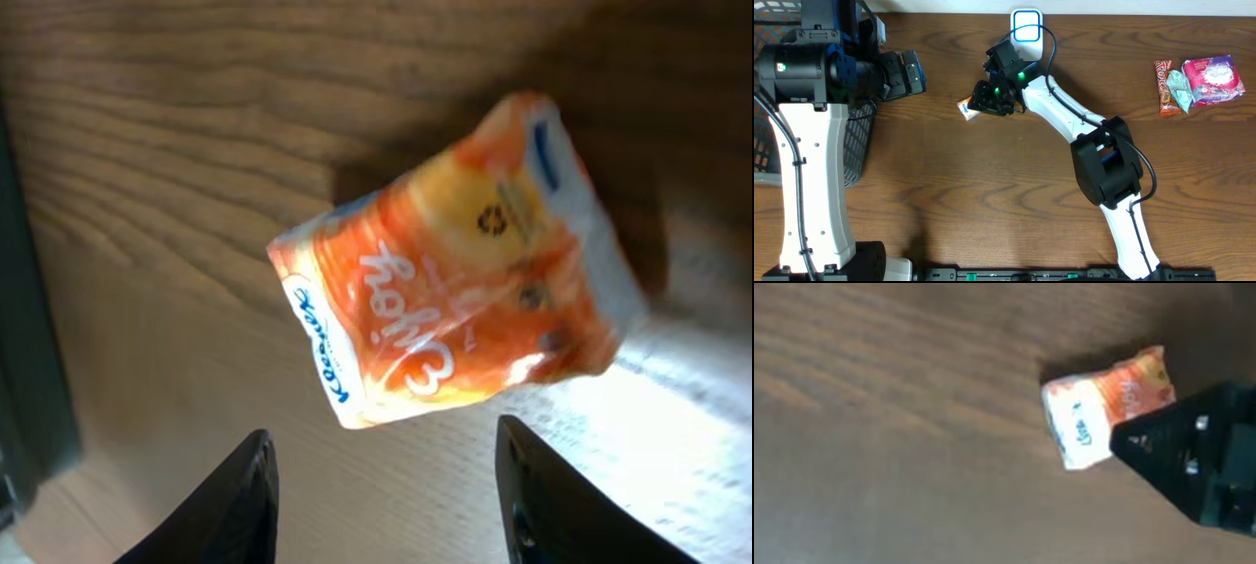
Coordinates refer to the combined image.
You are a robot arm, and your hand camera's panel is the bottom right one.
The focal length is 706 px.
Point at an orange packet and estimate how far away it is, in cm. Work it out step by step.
Location: (1105, 402)
Endpoints: (1053, 429), (1173, 388)
Size in pixels = sqrt((1173 - 1053)**2 + (429 - 388)**2) = 127 px
Real size ~ 7.2 cm
Depth = focal length * real size / size in pixels = 706 * 7.2 / 127 = 40.0 cm
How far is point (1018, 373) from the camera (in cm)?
42.3
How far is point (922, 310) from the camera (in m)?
0.409
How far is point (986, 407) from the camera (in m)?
0.419
